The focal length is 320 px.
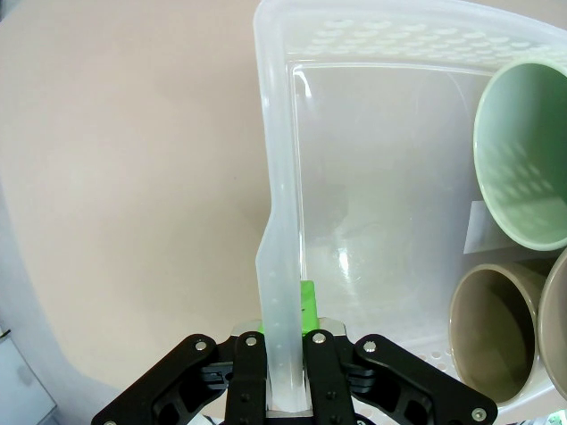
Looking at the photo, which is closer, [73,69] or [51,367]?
[73,69]

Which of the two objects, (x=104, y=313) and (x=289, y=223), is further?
(x=104, y=313)

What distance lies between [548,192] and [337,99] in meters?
0.162

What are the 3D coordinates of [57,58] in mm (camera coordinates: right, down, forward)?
(-248, -170, 265)

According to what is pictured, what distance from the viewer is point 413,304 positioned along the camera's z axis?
0.847 ft

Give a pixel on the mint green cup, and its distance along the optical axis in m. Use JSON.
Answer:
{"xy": [524, 167], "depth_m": 0.165}

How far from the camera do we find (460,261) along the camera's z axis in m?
0.238

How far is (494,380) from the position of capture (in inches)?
6.29

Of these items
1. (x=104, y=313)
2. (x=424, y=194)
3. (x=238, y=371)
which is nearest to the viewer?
(x=238, y=371)

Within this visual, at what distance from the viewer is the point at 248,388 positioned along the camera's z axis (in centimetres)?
8.8

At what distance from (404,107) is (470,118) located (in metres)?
0.052

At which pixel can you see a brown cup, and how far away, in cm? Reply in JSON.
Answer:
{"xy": [493, 329], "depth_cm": 18.9}

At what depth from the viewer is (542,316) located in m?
0.116

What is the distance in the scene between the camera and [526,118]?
0.502 feet

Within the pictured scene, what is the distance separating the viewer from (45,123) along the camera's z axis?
294mm

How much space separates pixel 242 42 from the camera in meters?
0.220

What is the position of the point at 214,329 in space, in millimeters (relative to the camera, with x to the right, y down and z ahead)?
(-71, 121, 314)

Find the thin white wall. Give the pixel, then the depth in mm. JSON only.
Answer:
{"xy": [279, 222], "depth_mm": 111}

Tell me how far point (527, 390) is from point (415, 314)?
139 mm

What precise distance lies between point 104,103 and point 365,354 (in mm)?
300
